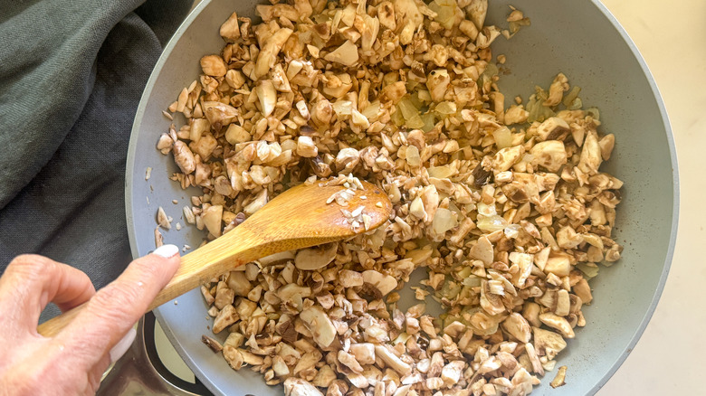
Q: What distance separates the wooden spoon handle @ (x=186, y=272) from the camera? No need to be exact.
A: 28cm
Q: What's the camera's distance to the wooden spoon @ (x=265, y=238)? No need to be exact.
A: 31cm
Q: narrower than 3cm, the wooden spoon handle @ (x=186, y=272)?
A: yes
